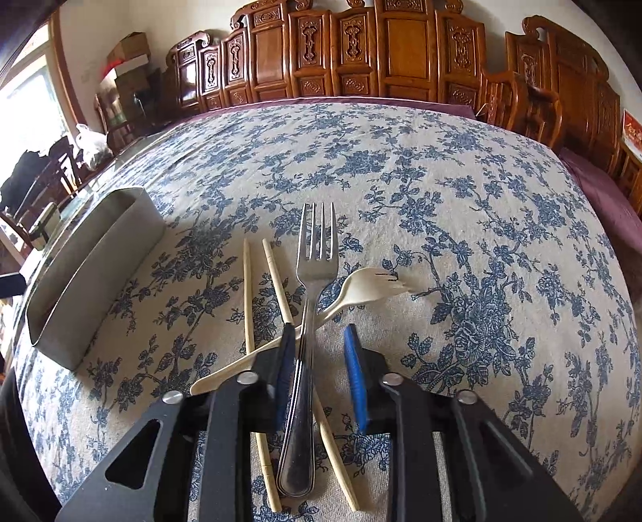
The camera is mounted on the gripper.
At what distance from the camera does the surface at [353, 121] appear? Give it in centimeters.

Looks like 36.2cm.

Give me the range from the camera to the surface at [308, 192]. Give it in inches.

It's 9.2in away.

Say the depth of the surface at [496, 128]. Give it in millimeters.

About 334mm from the camera.

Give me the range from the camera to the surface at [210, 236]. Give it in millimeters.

The depth is 215mm.

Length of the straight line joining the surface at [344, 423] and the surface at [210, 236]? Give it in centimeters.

~19.2cm

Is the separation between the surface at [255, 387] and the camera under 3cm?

No

